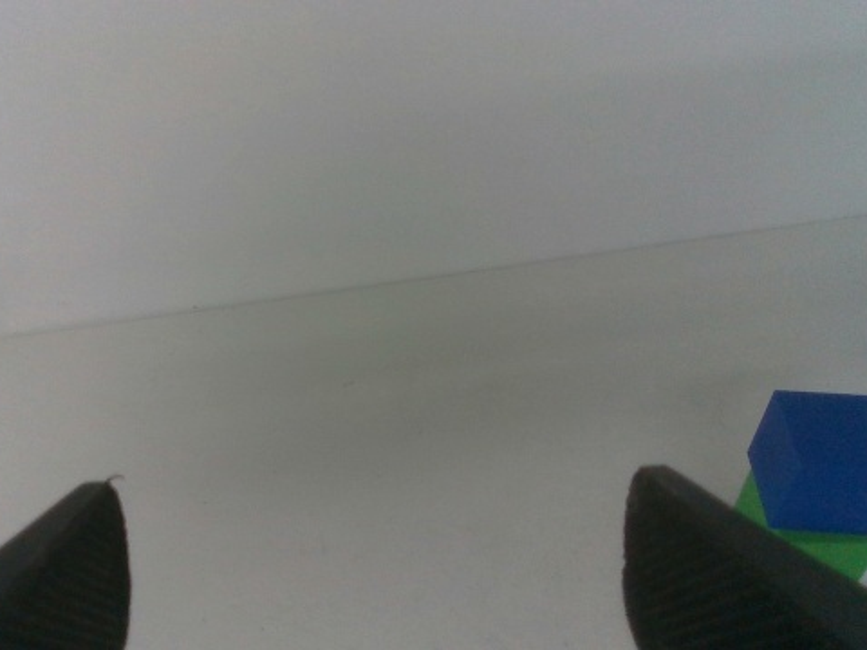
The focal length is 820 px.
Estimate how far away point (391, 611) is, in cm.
50.4
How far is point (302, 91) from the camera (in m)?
0.60
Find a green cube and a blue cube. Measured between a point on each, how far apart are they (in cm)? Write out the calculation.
Green cube: pixel (844, 551), depth: about 42.3 cm
Blue cube: pixel (828, 461), depth: about 38.7 cm
Offset across the image: about 6.0 cm
Depth offset = 42.3 - 38.7 = 3.6 cm
Total distance = sqrt(offset across the image^2 + depth offset^2) = sqrt(6.0^2 + 3.6^2) = 7.0 cm
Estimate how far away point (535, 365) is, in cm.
65.0
